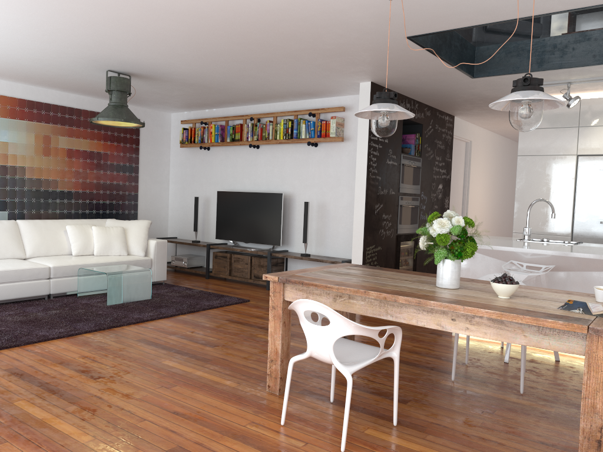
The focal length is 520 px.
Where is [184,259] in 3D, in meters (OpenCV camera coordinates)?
(-1.74, 0.50, 7.78)

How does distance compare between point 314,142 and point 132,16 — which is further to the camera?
point 314,142

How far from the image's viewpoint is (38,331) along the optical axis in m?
4.32

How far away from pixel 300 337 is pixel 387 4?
2.74m

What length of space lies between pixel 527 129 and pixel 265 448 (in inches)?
81.8

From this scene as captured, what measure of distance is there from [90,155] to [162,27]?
3.82 meters

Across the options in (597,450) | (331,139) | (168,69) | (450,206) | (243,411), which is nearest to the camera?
(597,450)

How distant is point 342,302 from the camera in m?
2.92

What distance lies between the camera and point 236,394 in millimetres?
3188

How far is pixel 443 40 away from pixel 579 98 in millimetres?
1688

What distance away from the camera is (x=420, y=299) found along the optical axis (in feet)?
8.49

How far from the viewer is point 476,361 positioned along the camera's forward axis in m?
4.08

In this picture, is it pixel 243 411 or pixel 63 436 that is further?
pixel 243 411

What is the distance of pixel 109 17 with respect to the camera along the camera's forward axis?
3.92 m

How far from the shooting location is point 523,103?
8.75 feet

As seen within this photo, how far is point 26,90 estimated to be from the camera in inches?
261

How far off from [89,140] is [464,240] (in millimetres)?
6031

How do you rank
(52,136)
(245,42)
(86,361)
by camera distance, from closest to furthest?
(86,361) < (245,42) < (52,136)

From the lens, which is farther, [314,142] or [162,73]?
[314,142]

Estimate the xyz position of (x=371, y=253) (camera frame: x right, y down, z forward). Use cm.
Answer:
(79, 32, 589)

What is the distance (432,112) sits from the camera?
22.9 feet

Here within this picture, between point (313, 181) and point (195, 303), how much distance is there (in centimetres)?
223

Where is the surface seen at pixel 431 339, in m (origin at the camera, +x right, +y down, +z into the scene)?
(1.16, 1.02, 4.65)
